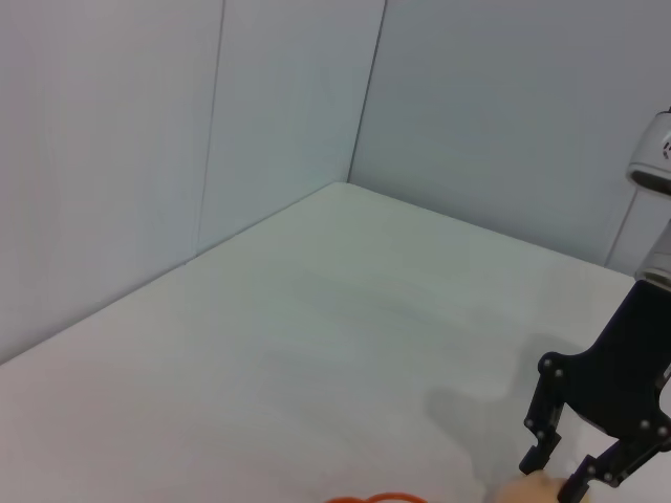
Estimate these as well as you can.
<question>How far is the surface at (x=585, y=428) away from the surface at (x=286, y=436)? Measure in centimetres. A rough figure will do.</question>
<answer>25</answer>
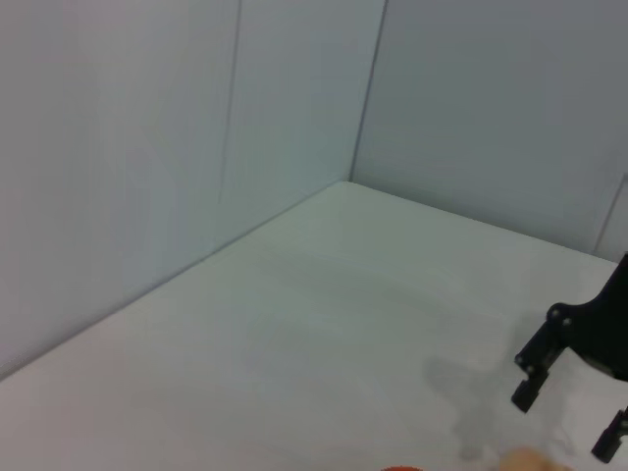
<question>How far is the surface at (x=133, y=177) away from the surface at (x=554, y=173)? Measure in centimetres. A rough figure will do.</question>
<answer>61</answer>
